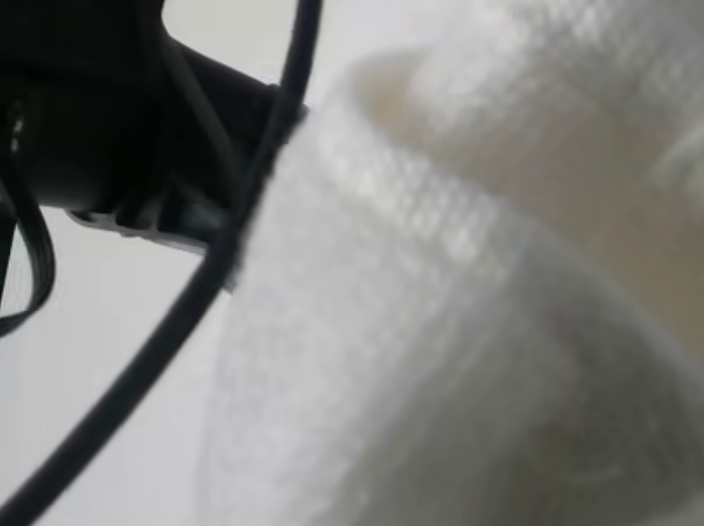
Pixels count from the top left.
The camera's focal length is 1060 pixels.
Camera distance of pixel <0, 394>?
A: 1177 millimetres
B: 2328 millimetres
C: 595 millimetres
D: 301 millimetres
C
Camera distance of pixel <61, 426>?
A: 237 millimetres
B: 809 millimetres
C: 537 millimetres
D: 357 millimetres
C
Camera distance of pixel <153, 504>?
A: 925 millimetres
B: 463 millimetres
B
Camera distance of pixel <39, 434>?
A: 362 millimetres
B: 555 millimetres
B
Camera distance of pixel <32, 356>?
A: 570 millimetres
B: 1211 millimetres
A
